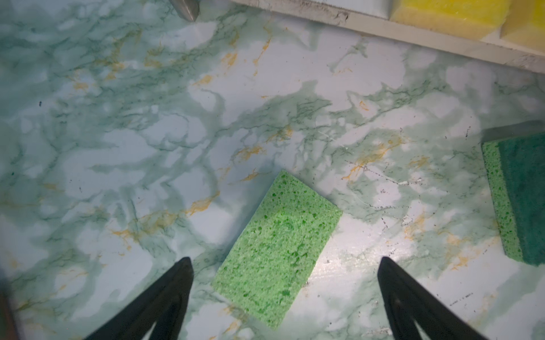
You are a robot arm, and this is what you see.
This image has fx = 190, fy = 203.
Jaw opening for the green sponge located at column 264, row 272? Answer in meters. 0.070 meters.
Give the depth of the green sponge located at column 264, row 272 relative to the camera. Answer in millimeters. 171 millimeters.
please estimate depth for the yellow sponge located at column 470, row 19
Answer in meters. 0.126 meters.
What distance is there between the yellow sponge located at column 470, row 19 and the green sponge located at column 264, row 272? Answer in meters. 0.235 meters.
